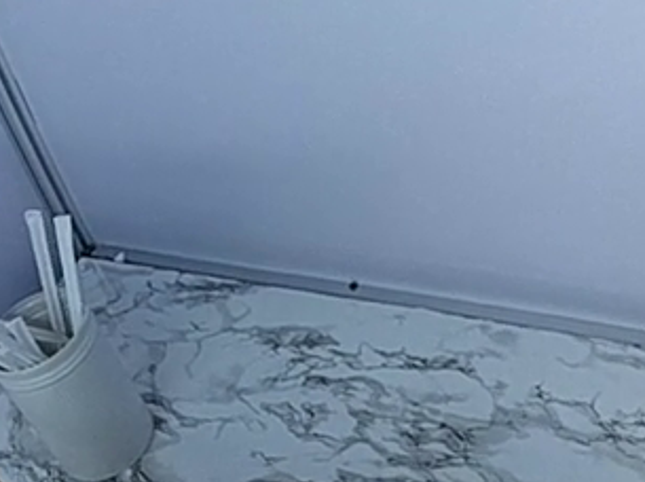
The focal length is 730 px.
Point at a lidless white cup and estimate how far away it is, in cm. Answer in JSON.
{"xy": [79, 402], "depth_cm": 60.5}
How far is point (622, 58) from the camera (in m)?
0.499
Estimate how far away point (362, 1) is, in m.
0.573
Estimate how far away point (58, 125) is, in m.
0.877
